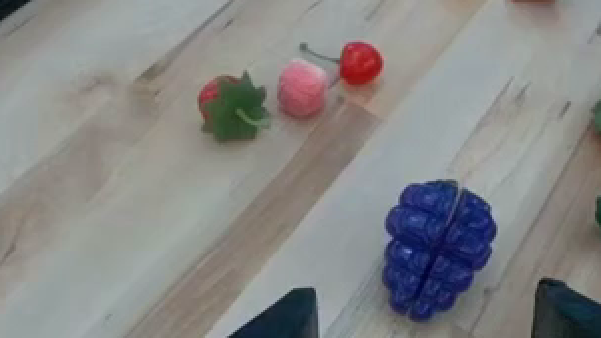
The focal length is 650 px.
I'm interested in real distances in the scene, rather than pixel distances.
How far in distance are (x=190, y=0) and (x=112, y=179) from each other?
13.7 centimetres

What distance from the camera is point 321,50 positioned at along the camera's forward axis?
395 mm

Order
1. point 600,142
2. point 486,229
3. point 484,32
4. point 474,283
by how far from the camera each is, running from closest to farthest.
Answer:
point 486,229
point 474,283
point 600,142
point 484,32

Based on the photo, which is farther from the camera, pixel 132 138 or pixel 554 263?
pixel 132 138

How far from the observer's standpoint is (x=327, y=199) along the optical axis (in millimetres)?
333

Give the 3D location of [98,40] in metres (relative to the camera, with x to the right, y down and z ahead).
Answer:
(-0.118, -0.075, 0.397)

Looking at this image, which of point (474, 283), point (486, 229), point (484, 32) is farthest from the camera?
point (484, 32)

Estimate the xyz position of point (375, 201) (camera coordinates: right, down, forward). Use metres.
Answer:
(0.039, 0.017, 0.332)

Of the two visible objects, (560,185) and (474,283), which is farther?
(560,185)

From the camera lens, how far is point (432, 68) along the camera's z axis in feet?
1.27

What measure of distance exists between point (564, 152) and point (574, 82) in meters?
0.06

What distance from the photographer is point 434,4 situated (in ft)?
1.38

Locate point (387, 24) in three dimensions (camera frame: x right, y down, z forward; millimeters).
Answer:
(55, -91, 408)

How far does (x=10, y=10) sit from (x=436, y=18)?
0.26 meters

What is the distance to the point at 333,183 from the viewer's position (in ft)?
1.11

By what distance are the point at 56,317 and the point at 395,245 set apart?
15.6cm

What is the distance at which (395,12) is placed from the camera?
1.357 feet

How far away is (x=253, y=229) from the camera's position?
323mm

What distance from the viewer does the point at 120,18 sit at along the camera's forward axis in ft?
1.34

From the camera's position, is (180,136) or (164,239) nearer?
(164,239)

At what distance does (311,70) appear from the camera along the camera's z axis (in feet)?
1.16

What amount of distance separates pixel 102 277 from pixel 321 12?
210 mm

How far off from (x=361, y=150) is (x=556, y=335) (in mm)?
264
